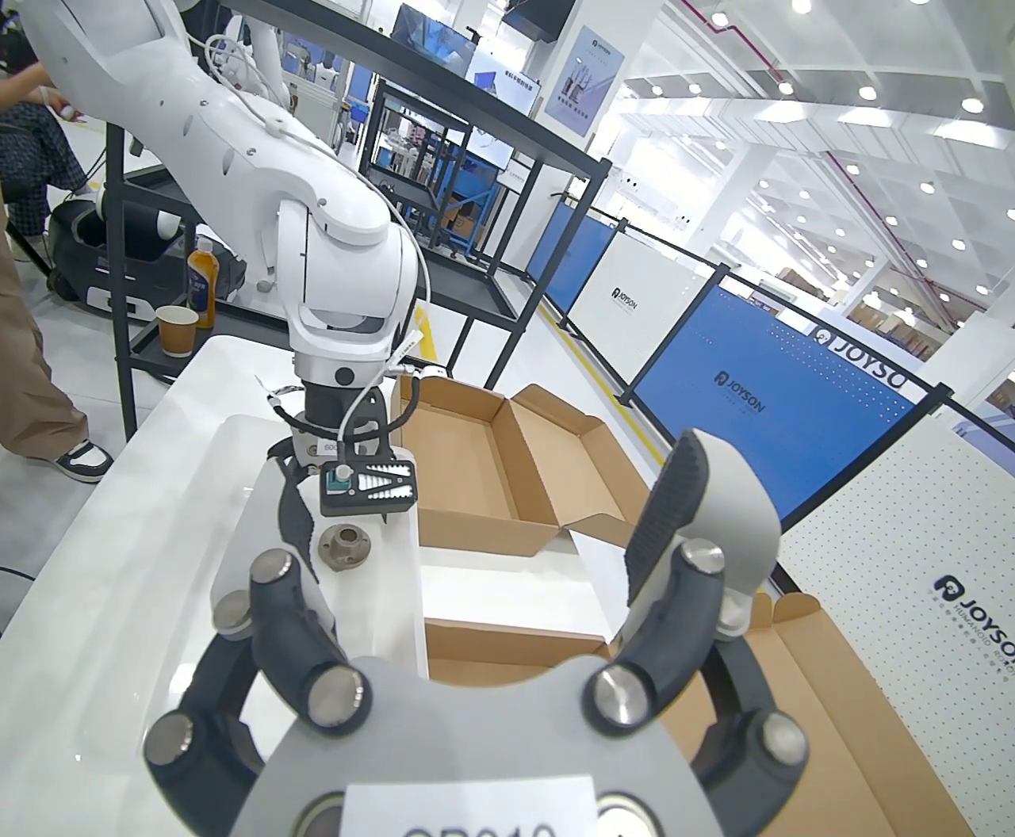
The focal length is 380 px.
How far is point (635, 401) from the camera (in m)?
2.644
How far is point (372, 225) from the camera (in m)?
0.274
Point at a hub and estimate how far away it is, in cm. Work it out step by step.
Location: (342, 546)
Endpoints: (326, 529), (361, 564)
Size in the image = √((361 − 326)² + (564 − 529)²) = 49 px
Real size ≈ 5.1 cm
Depth = focal length × real size ÷ size in the image = 380 × 5.1 ÷ 49 = 39.6 cm
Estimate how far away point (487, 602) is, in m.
0.421
